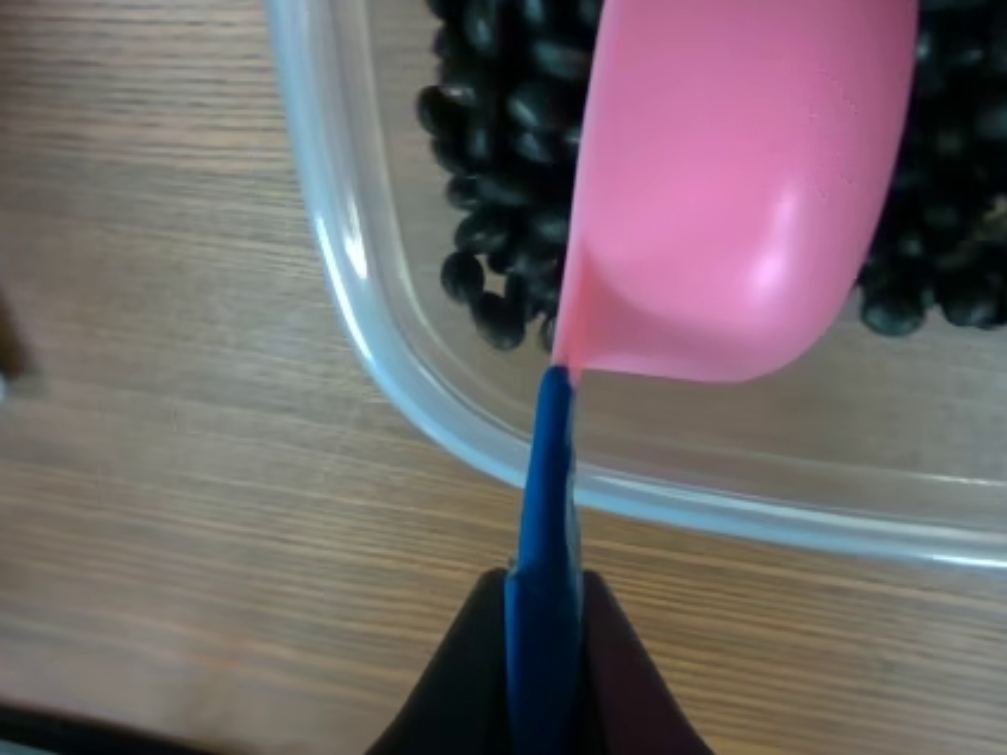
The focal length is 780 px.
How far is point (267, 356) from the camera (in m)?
0.230
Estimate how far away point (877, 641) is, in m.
0.245
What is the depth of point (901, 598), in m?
0.231
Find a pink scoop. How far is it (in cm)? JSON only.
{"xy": [746, 113], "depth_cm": 9.2}
